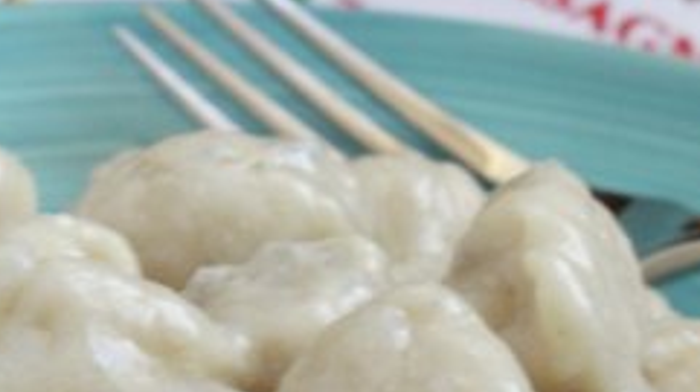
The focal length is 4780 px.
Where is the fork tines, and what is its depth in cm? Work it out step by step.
Pixel: (306, 79)
Endpoints: (143, 13), (524, 164)
Apparent span = √((524 − 143)² + (164 − 13)²) = 410 px
True span ≈ 4.3 cm
Depth = focal length × true span ÷ apparent span = 4780 × 4.3 ÷ 410 = 50.1 cm
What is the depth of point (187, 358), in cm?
40.4
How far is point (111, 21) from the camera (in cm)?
52.0
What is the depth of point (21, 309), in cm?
39.9
